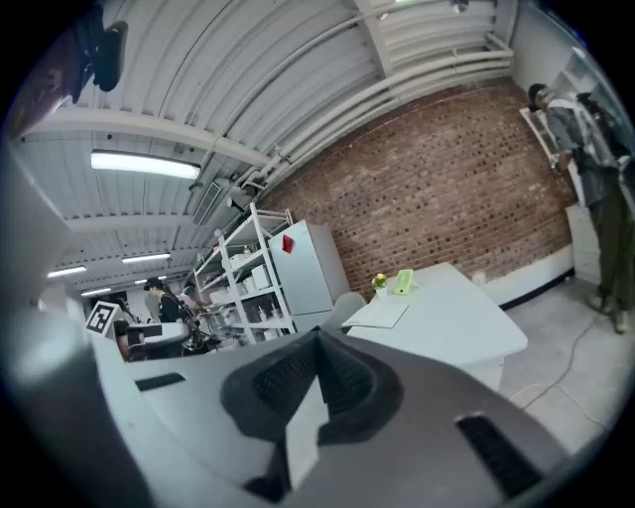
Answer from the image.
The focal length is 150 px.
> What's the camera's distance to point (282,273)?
Roughly 1.57 m.
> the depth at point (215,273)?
Roughly 3.19 m.
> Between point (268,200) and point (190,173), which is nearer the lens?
Point (190,173).
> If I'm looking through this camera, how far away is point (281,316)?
Roughly 1.89 m.
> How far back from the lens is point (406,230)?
Roughly 1.47 m.
